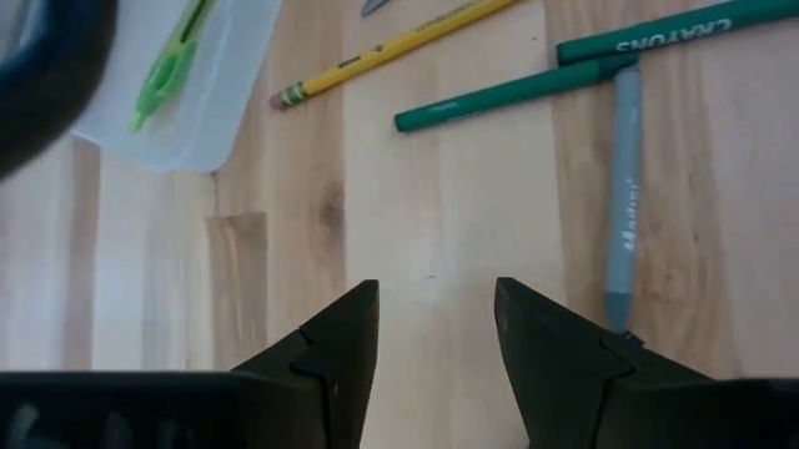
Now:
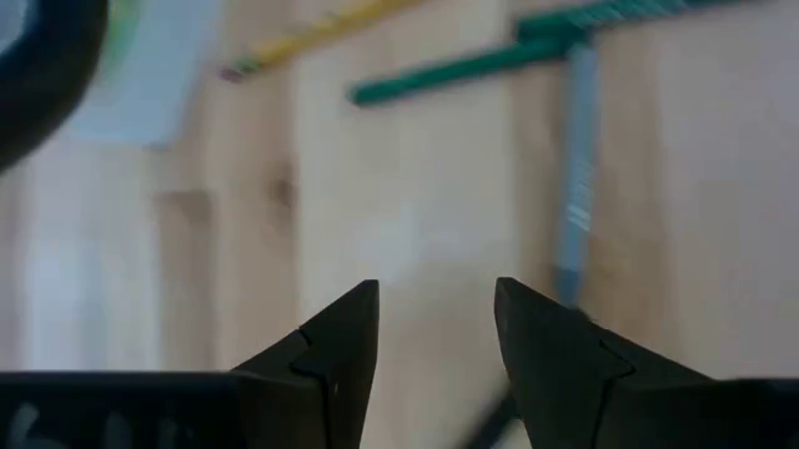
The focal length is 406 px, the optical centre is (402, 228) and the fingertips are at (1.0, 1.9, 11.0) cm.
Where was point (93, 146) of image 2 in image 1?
[156, 175]
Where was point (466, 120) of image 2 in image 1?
[510, 142]
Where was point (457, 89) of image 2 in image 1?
[501, 112]
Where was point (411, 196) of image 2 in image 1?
[455, 216]
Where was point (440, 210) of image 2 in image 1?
[483, 228]
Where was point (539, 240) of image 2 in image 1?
[585, 257]
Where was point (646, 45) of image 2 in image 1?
[694, 67]
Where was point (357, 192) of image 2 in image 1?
[402, 213]
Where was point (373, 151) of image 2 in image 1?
[418, 174]
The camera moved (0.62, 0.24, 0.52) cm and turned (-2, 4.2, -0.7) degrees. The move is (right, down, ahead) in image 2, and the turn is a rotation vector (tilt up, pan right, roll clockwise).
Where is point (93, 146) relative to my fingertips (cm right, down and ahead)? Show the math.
Match in image 1: (156, 175)
Lens distortion: small, but the shift is too small to rely on once the turn is undone
Depth: about 21.3 cm
Right of the camera: about -16.5 cm
Down from the camera: about -4.4 cm
Offset = (right, down, depth) - fingertips = (-16.5, -4.4, 21.3) - (1.0, 1.9, 11.0) = (-17.5, -6.3, 10.3) cm
Would closing now pinch that exact spot? no
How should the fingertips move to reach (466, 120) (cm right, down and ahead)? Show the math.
Match in image 1: (510, 142)
Lens distortion: small
With the camera's turn undone = (510, 142) rotated by (2, -4.2, 0.7) degrees = (481, 130)
Shift in x = 481 - 466 = 15 px
Pixels from centre = 481 - 402 = 79 px
Depth = (focal length * move right - pixels from centre * move ahead) / shift = (406 * 0.62 - 79 * 0.52) / 15 = (251.72 - 41.08) / 15 = 210.64 / 15 = 14.0 cm
Right of the camera = (x - centre x) * depth / focal length = (466 - 402) * 14.0 / 406 = 2.2 cm
Down from the camera = (y - centre y) * depth / focal length = (120 - 228) * 14.0 / 406 = -3.7 cm
Offset = (right, down, depth) - fingertips = (2.2, -3.7, 14.0) - (1.0, 1.9, 11.0) = (1.2, -5.6, 3.0) cm
Would closing now pinch that exact spot? no
